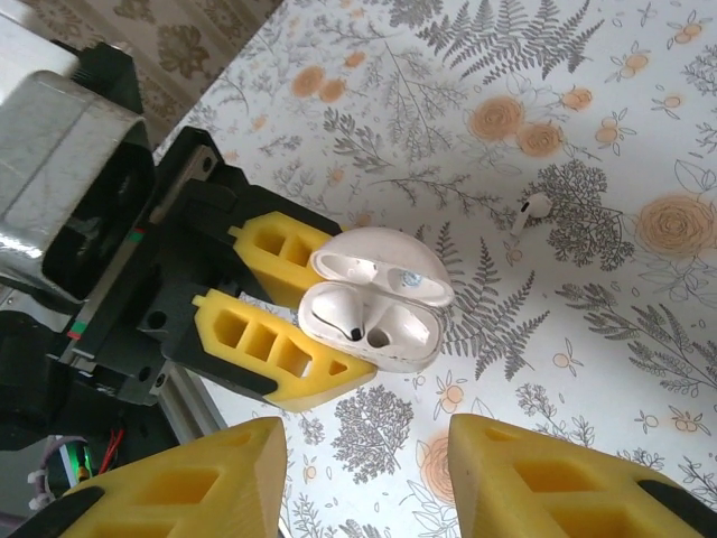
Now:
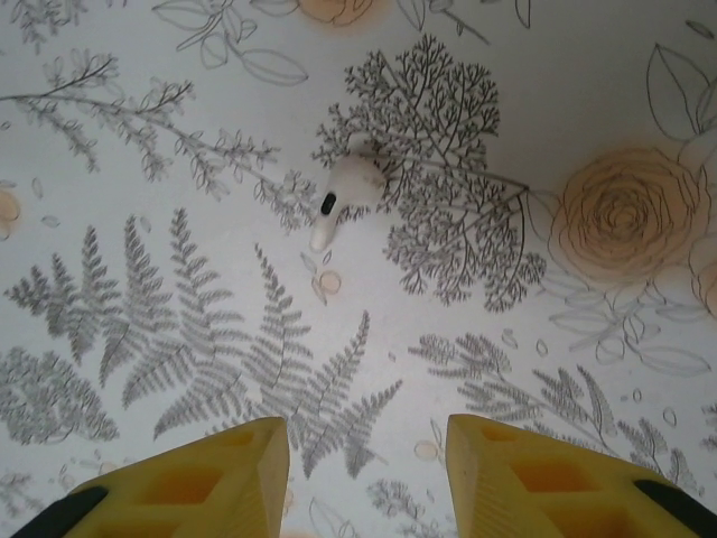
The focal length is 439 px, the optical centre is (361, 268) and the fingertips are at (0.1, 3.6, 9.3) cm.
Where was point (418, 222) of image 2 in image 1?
[566, 227]
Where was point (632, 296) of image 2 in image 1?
[686, 263]
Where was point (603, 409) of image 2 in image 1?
[680, 333]
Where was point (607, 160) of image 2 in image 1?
[661, 201]
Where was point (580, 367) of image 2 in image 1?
[661, 304]
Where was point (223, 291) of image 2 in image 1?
[457, 259]
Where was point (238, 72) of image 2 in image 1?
[491, 171]
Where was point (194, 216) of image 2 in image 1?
[453, 225]
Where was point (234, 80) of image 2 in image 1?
[489, 173]
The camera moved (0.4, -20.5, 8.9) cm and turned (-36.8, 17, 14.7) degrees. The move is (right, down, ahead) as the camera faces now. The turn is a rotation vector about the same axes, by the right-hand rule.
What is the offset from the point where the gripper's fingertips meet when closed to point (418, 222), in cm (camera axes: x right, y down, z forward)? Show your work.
Match in image 1: (566, 227)
Lens distortion: small
With the camera's turn undone = (566, 227) rotated by (36.8, -17, -14.7) degrees = (401, -159)
Shift in y = -159 - 222 = -381 px
Pixels from centre = -159 - 268 = -427 px
Depth = (focal length * move down - pixels from centre * move ahead) / shift = (439 * (-20.5) - (-427) * 8.9) / (-381) = (-8999.5 - (-3800.3)) / (-381) = -5199.2 / (-381) = 13.6 cm
Right of the camera = (x - centre x) * depth / focal length = (418 - 361) * 13.6 / 439 = 1.8 cm
Down from the camera = (y - centre y) * depth / focal length = (222 - 268) * 13.6 / 439 = -1.4 cm
Offset = (right, down, depth) - fingertips = (1.8, -1.4, 13.6) - (0.1, 3.6, 9.3) = (1.7, -5.0, 4.3) cm
Between the fingers? no
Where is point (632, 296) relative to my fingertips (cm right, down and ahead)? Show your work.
Match in image 1: (686, 263)
Lens distortion: small
With the camera's turn undone = (686, 263) rotated by (36.8, -17, -14.7) degrees = (526, -122)
Shift in y = -122 - 296 = -418 px
Pixels from centre = -122 - 268 = -390 px
Depth = (focal length * move down - pixels from centre * move ahead) / shift = (439 * (-20.5) - (-390) * 8.9) / (-418) = (-8999.5 - (-3471)) / (-418) = -5528.5 / (-418) = 13.2 cm
Right of the camera = (x - centre x) * depth / focal length = (632 - 361) * 13.2 / 439 = 8.1 cm
Down from the camera = (y - centre y) * depth / focal length = (296 - 268) * 13.2 / 439 = 0.8 cm
Offset = (right, down, depth) - fingertips = (8.1, 0.8, 13.2) - (0.1, 3.6, 9.3) = (8.0, -2.8, 3.9) cm
Between the fingers? no
